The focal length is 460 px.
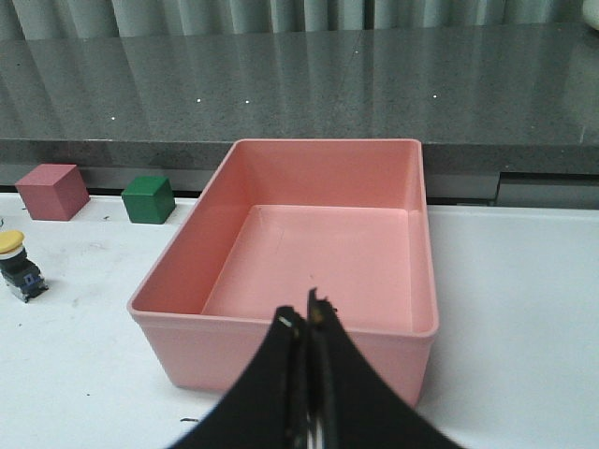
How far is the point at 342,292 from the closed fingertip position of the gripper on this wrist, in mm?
392

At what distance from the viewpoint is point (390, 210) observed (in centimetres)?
62.6

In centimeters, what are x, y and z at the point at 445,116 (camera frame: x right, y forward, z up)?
(21.1, 65.5, 13.8)

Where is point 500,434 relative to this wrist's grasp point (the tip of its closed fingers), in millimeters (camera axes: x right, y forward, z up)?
(156, 248, -141)

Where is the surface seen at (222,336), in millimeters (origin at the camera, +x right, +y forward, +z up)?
(-58, 358, -95)

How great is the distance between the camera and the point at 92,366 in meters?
0.450

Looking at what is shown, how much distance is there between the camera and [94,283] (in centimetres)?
55.3

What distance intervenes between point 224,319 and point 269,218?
0.295m

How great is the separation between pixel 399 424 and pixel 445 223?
0.565 metres

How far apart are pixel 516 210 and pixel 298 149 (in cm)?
29.8

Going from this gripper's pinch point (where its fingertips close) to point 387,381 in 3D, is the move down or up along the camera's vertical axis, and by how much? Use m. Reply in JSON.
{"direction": "down", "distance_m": 0.098}

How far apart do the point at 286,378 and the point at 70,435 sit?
1.296 feet

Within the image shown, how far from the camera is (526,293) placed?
488 mm

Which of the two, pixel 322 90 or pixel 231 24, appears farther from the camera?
pixel 231 24

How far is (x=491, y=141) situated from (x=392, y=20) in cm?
66.1

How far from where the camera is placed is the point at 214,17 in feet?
3.980

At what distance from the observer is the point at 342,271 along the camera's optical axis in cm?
53.0

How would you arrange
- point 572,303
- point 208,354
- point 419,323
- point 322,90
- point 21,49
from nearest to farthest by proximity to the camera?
point 208,354 < point 419,323 < point 572,303 < point 322,90 < point 21,49

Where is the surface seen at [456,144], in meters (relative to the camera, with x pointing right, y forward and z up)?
(0.201, 0.583, 0.087)

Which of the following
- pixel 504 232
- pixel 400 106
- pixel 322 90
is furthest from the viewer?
pixel 322 90

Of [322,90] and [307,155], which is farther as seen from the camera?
[322,90]

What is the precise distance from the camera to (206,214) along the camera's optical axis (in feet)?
1.653

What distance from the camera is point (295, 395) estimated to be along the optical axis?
7.9cm

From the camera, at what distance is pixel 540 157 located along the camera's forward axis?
0.570 m

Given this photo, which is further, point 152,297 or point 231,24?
point 231,24

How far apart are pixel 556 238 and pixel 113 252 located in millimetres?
552

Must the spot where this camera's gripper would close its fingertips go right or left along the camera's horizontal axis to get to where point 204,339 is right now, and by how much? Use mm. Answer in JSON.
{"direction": "left", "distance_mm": 76}
